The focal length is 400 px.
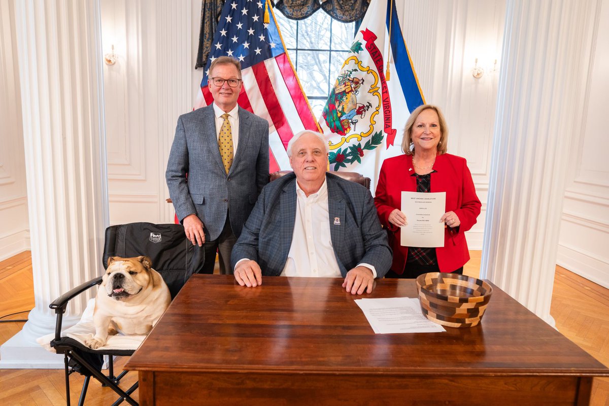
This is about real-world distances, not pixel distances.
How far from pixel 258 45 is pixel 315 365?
12.5 ft

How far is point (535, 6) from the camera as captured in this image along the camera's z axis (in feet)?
7.93

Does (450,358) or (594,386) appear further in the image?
(594,386)

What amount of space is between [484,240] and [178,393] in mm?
2410

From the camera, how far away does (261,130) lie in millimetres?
2477

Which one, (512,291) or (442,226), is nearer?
(442,226)

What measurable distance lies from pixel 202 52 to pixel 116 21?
1151 mm

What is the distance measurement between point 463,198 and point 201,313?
5.00 feet

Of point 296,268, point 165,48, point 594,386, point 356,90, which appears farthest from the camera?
point 165,48

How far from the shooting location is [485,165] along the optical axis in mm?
5547

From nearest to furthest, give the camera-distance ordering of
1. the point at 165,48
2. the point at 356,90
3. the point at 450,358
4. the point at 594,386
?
the point at 450,358 → the point at 594,386 → the point at 356,90 → the point at 165,48

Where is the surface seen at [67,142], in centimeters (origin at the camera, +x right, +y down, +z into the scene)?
(-137, -35, 230)

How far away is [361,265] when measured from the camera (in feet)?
5.92

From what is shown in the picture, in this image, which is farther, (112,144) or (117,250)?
(112,144)

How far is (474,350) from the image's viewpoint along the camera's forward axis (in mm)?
1176

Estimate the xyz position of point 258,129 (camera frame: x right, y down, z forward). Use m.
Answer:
(-0.29, -0.45, 2.46)

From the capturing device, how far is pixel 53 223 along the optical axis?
236 cm

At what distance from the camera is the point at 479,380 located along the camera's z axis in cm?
110

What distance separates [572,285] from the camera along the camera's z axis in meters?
4.23

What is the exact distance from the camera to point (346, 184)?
212 centimetres

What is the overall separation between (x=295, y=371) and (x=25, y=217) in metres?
5.31

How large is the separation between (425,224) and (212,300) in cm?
112

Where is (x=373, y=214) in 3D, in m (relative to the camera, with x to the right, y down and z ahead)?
(0.35, 0.06, 2.06)
